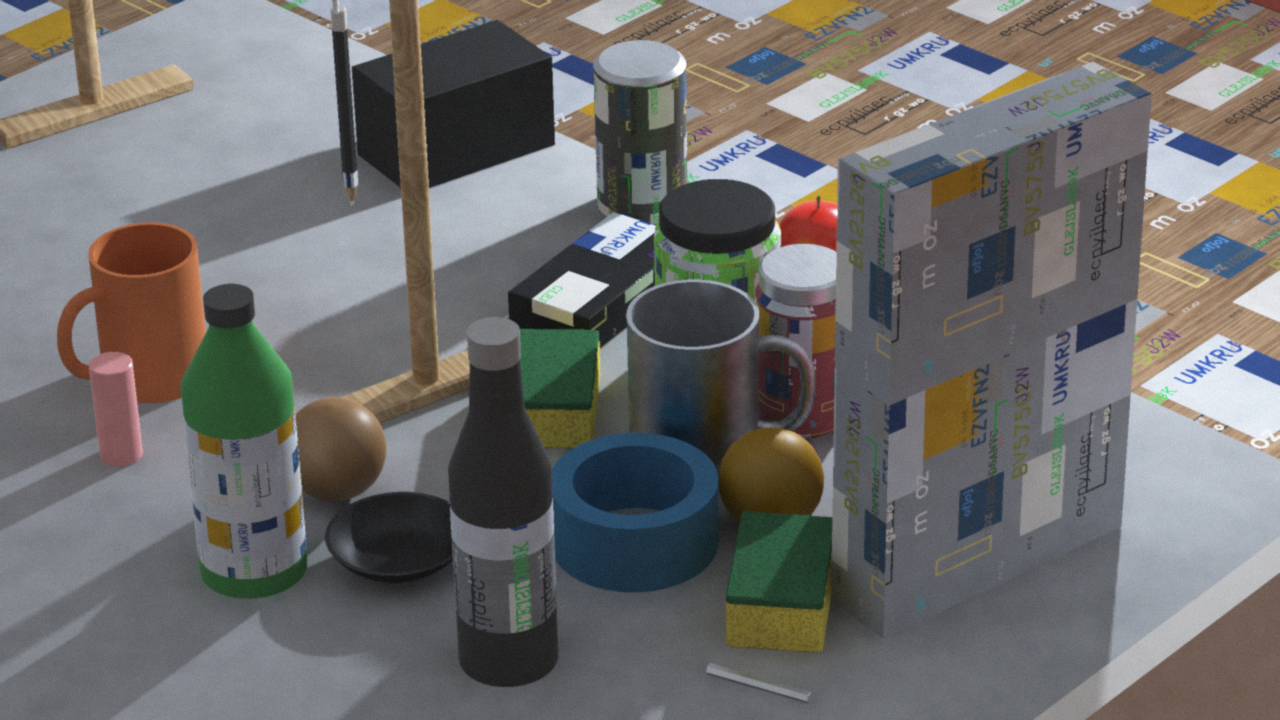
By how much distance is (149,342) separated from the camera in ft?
7.581

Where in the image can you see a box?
(463,103)

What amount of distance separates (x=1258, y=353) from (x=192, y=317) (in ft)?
5.227

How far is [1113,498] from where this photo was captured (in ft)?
7.143

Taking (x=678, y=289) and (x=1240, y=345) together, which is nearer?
(x=678, y=289)

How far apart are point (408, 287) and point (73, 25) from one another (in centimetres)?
48.6

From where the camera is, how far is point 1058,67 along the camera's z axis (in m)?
4.148

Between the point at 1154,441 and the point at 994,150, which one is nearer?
the point at 994,150

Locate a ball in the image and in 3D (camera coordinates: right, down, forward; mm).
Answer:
[771,474], at (81, 71, 2155)

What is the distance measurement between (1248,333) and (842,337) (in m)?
1.695

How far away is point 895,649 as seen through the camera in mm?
2094

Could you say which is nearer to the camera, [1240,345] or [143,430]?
[143,430]

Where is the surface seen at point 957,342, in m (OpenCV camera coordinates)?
(0.184, -0.010, 2.022)

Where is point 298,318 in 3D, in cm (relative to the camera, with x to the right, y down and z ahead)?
(-23.8, -2.9, 242.4)

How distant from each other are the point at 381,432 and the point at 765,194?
311 millimetres

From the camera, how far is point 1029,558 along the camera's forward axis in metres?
2.153

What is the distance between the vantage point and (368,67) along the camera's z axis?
8.449ft

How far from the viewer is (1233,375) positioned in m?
3.574

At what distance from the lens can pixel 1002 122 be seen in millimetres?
2001
